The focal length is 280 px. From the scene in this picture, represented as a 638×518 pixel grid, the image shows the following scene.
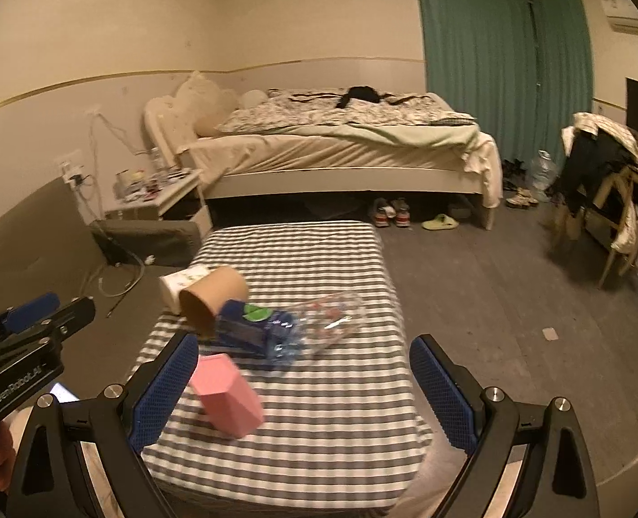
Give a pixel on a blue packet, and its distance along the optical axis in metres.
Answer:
[247, 328], 0.329 metres

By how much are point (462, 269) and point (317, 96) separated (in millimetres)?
1725

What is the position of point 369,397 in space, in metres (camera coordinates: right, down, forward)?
(0.063, 0.167, 0.303)

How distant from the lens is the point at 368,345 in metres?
0.368

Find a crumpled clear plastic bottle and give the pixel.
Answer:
[328, 324]

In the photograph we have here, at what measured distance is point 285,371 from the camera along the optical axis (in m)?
0.342

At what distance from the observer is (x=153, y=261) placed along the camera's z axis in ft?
3.077

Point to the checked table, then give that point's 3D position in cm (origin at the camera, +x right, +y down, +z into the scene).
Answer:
(328, 418), at (1.3, 18.4, 28.3)

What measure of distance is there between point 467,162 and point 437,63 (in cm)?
178.7

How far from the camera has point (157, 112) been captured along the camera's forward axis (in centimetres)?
131.0

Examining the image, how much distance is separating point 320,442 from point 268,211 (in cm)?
172.8

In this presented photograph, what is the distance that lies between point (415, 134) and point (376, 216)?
0.550 meters

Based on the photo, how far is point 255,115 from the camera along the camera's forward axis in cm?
157.3

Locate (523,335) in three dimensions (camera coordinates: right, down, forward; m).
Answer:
(0.861, 0.319, 0.895)

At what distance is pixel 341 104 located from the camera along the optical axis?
172.7 cm

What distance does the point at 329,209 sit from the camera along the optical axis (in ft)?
5.989

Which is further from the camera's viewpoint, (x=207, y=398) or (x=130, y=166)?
(x=130, y=166)

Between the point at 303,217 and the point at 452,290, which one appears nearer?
the point at 452,290

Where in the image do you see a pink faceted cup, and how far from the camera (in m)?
(228, 400), 0.227 m

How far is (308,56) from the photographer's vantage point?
226.9 centimetres

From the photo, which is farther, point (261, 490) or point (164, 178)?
point (164, 178)
